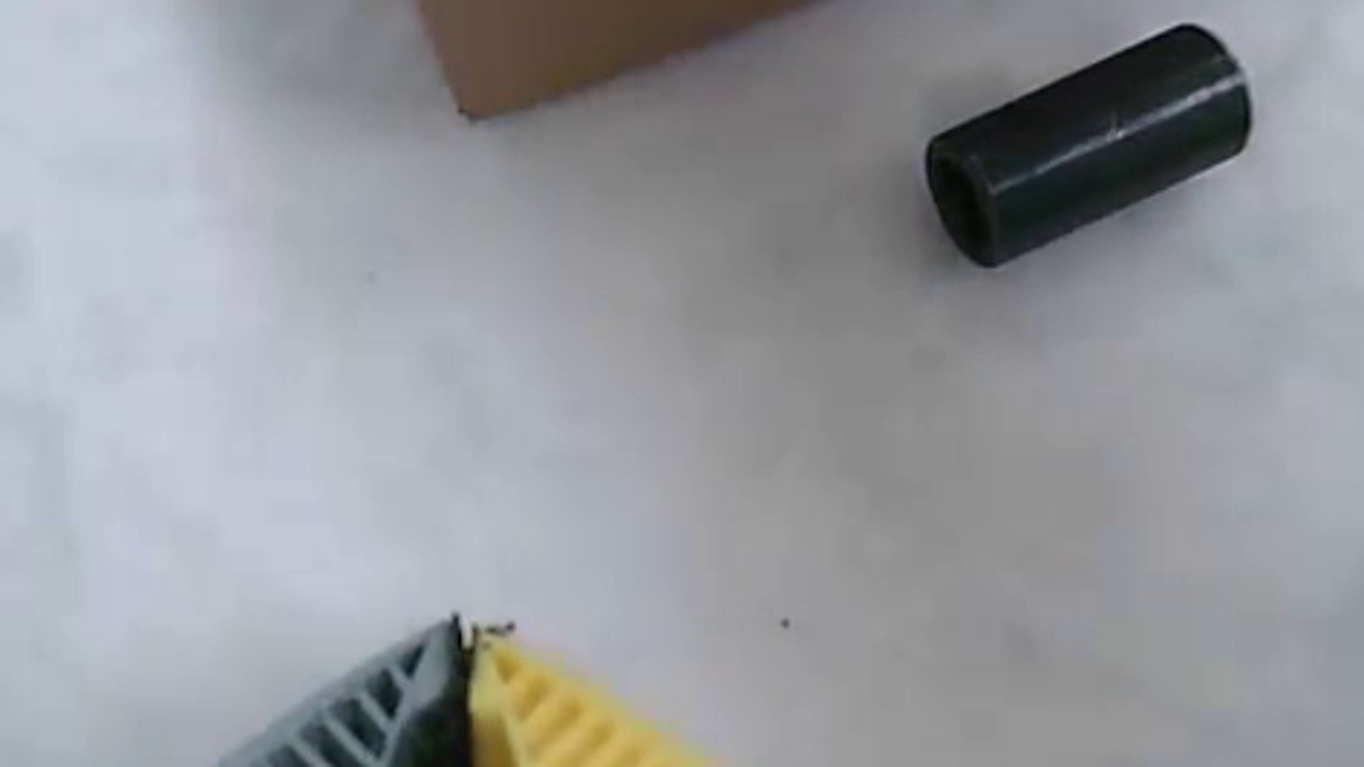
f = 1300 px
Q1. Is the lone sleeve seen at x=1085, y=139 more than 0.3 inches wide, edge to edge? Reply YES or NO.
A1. YES

